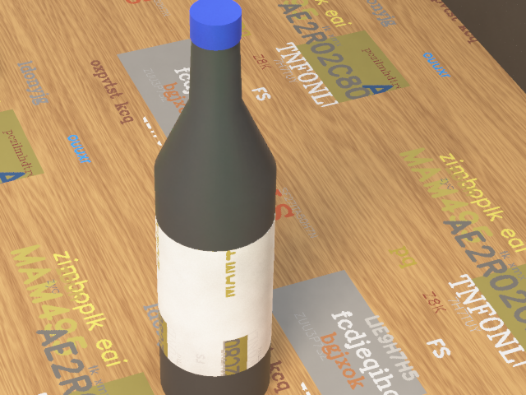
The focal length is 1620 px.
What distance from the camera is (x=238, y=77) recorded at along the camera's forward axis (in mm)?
954

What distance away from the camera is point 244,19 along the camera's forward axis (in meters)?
1.465

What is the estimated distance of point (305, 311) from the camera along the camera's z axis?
1176mm

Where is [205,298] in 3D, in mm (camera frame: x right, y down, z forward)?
(-37, 64, 1024)

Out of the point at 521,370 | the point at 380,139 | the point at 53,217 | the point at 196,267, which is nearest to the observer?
the point at 196,267

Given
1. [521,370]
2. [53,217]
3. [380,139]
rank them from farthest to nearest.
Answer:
[380,139] → [53,217] → [521,370]

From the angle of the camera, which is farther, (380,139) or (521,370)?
(380,139)

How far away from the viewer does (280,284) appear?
119.7 cm

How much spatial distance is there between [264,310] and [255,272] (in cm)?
4.2

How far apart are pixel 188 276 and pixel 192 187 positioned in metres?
0.070

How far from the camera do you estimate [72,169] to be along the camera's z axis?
129.5 cm

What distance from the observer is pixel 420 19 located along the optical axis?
1471mm

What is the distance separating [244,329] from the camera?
3.442 ft

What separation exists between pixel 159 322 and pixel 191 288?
2.50 inches

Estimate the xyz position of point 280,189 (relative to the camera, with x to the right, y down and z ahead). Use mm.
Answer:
(14, -6, 1281)

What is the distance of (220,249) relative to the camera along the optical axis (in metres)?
0.998

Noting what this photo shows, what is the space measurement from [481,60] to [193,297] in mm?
496

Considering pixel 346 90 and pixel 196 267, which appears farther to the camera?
pixel 346 90

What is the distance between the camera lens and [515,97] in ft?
4.534

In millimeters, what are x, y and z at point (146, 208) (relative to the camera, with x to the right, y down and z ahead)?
(-90, 9, 1260)

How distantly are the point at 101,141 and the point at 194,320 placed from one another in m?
0.322

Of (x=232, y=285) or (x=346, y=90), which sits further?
(x=346, y=90)

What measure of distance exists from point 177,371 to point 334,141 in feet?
1.049
